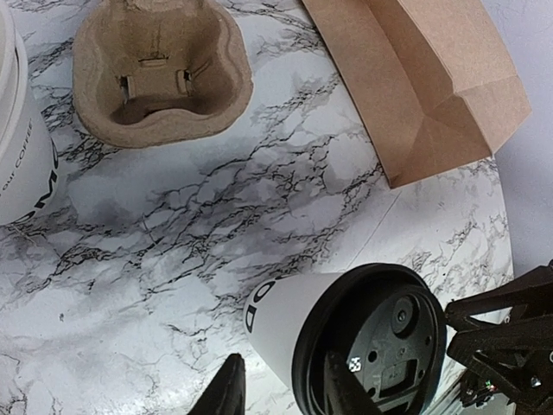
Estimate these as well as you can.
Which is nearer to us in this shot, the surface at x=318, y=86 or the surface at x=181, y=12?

The surface at x=181, y=12.

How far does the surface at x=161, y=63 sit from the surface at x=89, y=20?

6.4 cm.

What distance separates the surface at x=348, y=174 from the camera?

26.3 cm.

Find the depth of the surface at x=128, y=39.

15.3 cm.

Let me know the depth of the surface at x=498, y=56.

25.6 cm.

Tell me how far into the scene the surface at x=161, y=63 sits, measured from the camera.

17.8 cm.

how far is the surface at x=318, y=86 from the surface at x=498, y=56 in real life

24.5 cm.

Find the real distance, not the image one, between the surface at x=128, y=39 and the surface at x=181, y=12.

4.0 cm.

